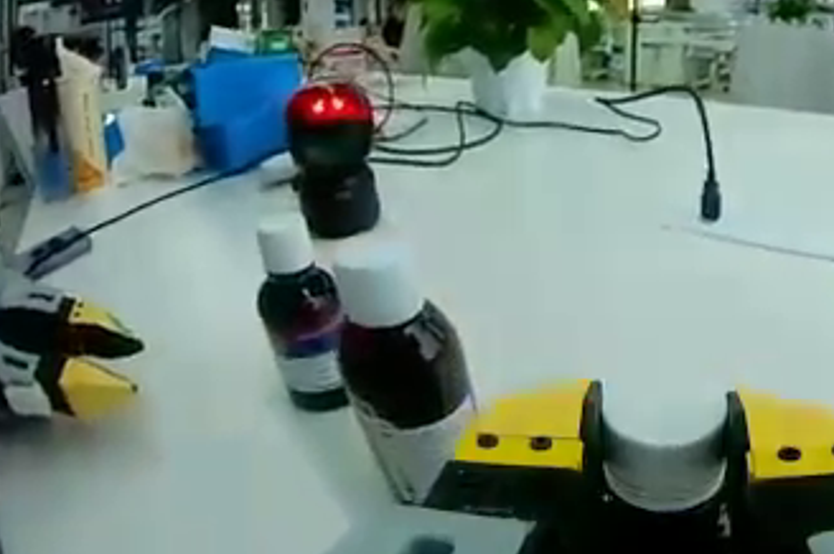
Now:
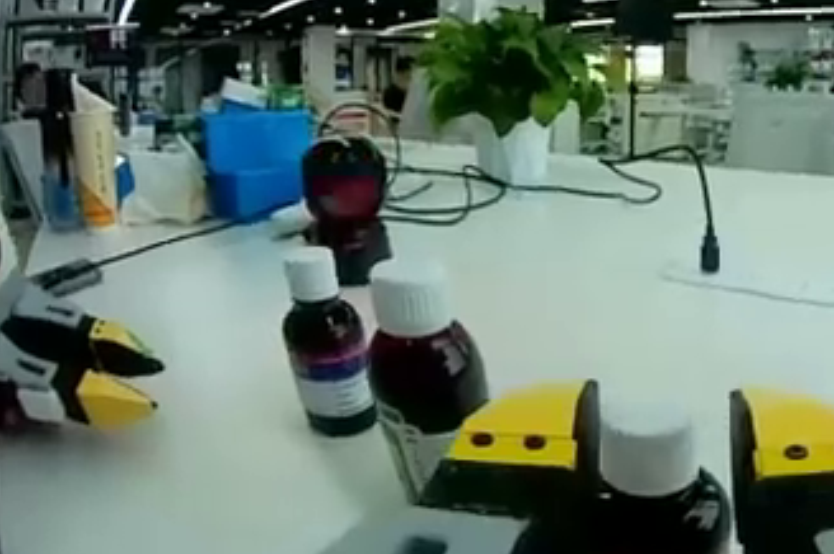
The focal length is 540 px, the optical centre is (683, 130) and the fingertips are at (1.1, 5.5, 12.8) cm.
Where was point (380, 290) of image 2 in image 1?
[346, 278]
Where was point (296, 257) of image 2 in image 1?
[271, 226]
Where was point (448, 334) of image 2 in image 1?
[421, 319]
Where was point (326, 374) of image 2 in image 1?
[303, 350]
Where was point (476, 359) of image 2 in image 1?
[454, 343]
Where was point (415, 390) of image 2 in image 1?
[386, 383]
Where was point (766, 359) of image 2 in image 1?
[769, 320]
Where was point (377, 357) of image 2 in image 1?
[347, 346]
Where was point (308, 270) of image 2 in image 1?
[282, 241]
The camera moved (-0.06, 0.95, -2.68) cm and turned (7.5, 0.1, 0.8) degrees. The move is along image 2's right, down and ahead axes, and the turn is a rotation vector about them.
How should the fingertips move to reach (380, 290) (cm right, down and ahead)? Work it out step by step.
Same point in image 1: (346, 278)
Lens distortion: noticeable, but triangulation still works here
With the camera's turn undone = (346, 278) rotated by (-7.5, -0.1, -0.8) degrees = (332, 363)
Parallax in y = 363 - 290 = 73 px
Pixels from centre = 363 - 130 = 233 px
Depth = (focal length * move down - pixels from centre * move ahead) / parallax = (540 * 0.95 - 233 * (-2.68)) / 73 = (513 - (-624.44)) / 73 = 1137.44 / 73 = 15.6 cm
Right of the camera: about -10.3 cm
Down from the camera: about 5.4 cm
From the fingertips = (right, down, depth) - fingertips = (-10.3, 5.4, 15.6) - (1.1, 5.5, 12.8) = (-11.4, -0.1, 2.8) cm
Would the fingertips close on that exact spot? no
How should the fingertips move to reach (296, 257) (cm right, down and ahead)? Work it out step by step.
Same point in image 1: (271, 226)
Lens distortion: too large to triangulate
Depth: about 21.7 cm
Right of the camera: about -19.7 cm
Down from the camera: about 6.5 cm
From the fingertips = (right, down, depth) - fingertips = (-19.7, 6.5, 21.7) - (1.1, 5.5, 12.8) = (-20.8, 1.0, 8.9) cm
Would the fingertips close on that exact spot? no
